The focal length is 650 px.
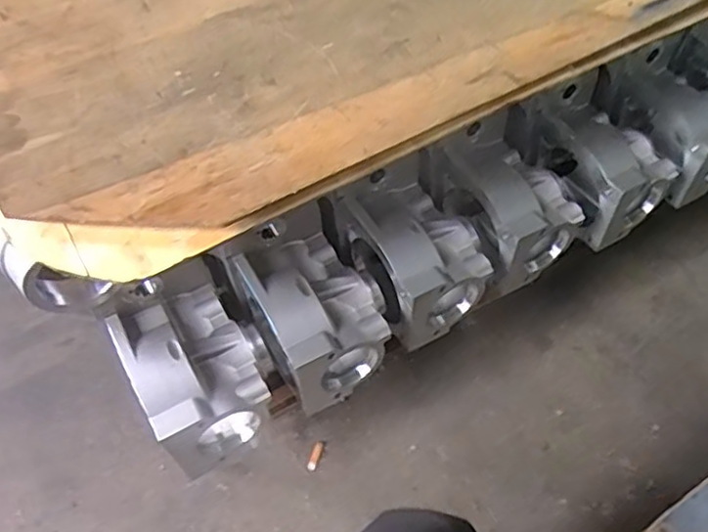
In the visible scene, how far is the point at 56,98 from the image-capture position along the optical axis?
0.707 meters

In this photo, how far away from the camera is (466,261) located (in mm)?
820

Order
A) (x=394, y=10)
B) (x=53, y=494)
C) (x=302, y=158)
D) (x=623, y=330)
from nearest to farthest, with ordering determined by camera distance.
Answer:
(x=302, y=158) < (x=394, y=10) < (x=53, y=494) < (x=623, y=330)

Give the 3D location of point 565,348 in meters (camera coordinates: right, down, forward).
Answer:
(0.342, 0.133, 1.055)

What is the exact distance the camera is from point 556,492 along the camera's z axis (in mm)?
921

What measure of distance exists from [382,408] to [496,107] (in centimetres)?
51.9

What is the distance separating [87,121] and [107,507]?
57.7cm

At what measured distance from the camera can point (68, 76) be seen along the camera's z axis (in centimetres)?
72.1

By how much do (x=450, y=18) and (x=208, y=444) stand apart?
0.572 meters

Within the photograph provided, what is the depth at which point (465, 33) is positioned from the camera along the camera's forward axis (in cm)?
73.4

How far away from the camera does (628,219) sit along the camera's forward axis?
939 millimetres

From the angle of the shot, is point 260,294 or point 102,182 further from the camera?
point 260,294

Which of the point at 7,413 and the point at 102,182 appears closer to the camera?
the point at 102,182

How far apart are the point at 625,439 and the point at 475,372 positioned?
237mm

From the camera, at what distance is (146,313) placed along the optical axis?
76.9cm

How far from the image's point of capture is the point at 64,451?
99.6cm

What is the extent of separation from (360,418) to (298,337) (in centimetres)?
30.8

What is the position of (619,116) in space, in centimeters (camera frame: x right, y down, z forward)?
(40.7, -22.9, 100.2)

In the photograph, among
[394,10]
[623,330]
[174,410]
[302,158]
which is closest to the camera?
[302,158]

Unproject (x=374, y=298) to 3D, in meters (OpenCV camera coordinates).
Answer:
(0.025, 0.041, 0.824)

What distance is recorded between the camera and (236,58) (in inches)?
28.53

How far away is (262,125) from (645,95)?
0.637 metres

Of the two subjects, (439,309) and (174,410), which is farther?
(439,309)
